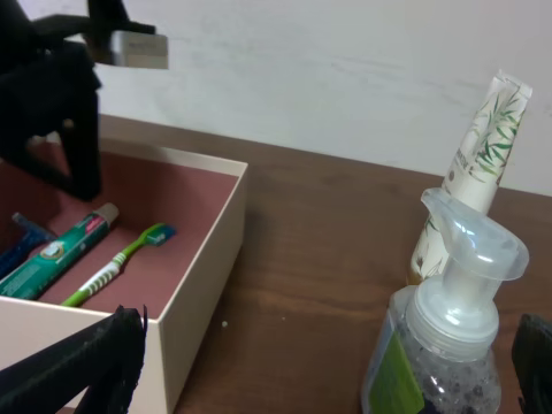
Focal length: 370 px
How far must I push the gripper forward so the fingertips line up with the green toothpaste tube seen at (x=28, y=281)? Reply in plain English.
For the fingertips to be even with the green toothpaste tube seen at (x=28, y=281), the arm must advance 6.2 inches.
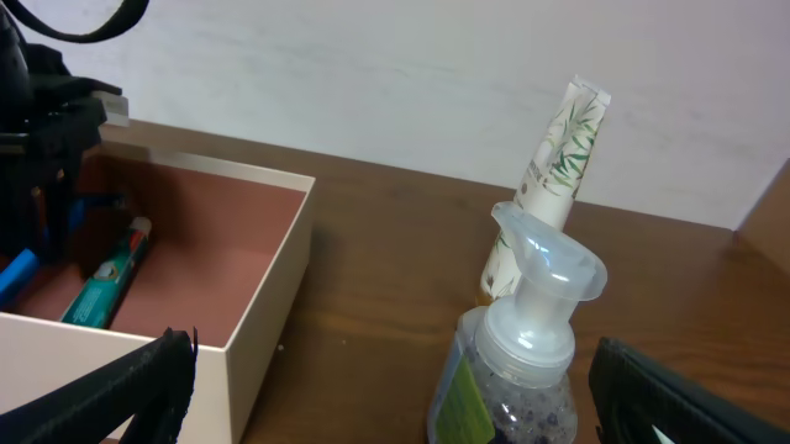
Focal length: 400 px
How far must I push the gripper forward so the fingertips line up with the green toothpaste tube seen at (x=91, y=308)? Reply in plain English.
For the fingertips to be even with the green toothpaste tube seen at (x=91, y=308), the arm must advance 6.1 inches.
